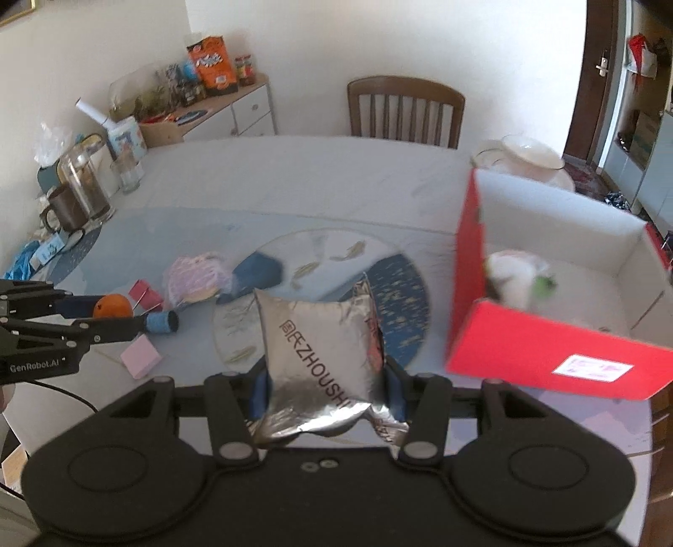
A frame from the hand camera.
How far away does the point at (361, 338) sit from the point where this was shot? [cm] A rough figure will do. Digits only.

13

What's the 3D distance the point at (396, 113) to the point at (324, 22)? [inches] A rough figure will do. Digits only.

19

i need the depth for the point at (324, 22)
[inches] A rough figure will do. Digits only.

35

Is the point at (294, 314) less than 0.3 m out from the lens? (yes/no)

Yes.

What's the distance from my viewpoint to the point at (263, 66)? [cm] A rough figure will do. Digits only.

108

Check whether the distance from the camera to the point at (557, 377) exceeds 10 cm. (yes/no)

Yes.

